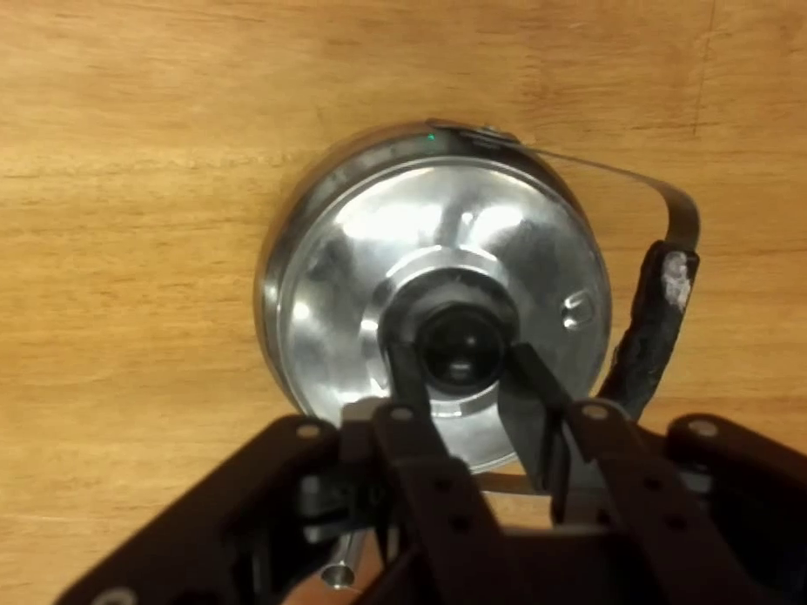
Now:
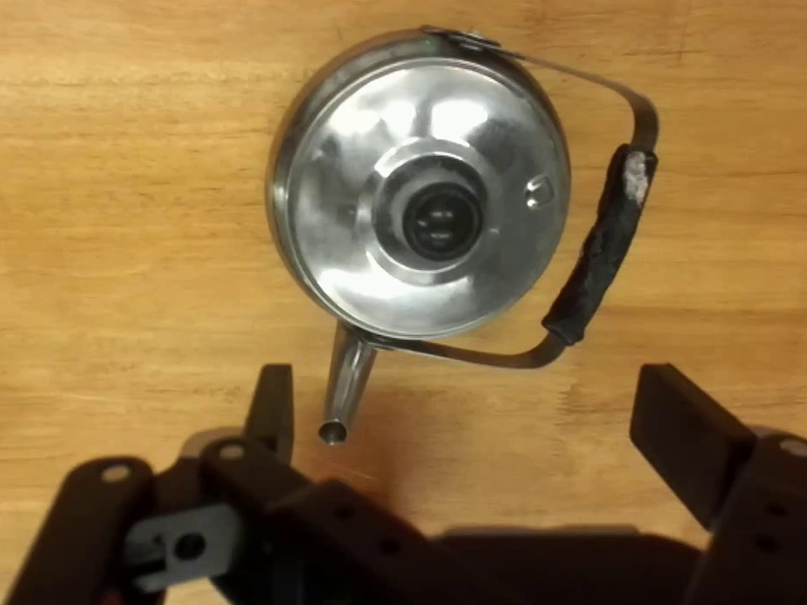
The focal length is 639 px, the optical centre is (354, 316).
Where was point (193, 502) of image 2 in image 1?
on the gripper
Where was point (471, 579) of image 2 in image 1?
on the gripper
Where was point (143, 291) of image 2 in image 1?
[107, 398]
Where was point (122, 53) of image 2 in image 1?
[79, 141]
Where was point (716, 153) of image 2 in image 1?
[738, 230]
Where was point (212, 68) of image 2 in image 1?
[180, 155]
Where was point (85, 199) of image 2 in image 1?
[40, 300]
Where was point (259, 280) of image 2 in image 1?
[239, 382]
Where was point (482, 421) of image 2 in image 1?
hidden
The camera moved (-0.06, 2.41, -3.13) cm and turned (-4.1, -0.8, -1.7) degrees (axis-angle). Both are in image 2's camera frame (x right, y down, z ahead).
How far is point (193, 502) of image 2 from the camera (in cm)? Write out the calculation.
Match in image 1: it moves with the camera, so can't triangulate
Depth ≈ 11.0 cm
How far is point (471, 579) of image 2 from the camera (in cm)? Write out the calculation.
Match in image 1: it moves with the camera, so can't triangulate
Depth ≈ 7.5 cm
